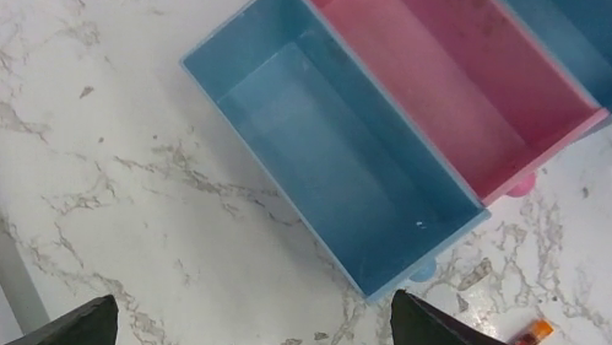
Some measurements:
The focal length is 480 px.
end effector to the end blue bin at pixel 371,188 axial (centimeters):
14.9
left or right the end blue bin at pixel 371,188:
right
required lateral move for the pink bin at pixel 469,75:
right
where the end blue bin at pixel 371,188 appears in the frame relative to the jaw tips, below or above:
above
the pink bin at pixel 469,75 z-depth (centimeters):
31.1
